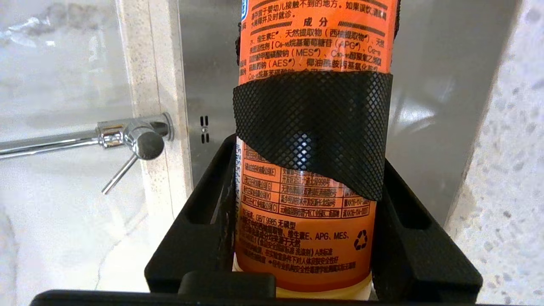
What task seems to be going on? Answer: A gripper seems to be grasping or holding a bottle.
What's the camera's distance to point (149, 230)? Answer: 0.602 metres.
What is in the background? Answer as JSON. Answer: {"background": "grey panel with pale speckled stone-like edges"}
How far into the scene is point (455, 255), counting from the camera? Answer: 0.079 metres.
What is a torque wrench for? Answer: A torque wrench tightens a bolt or nut to a set torque.
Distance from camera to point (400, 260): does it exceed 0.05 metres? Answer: Yes.
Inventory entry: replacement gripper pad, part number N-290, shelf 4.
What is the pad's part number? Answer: The pad's part number is N-290.
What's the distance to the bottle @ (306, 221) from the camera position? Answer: 0.085 metres.
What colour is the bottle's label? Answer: Orange with dark print
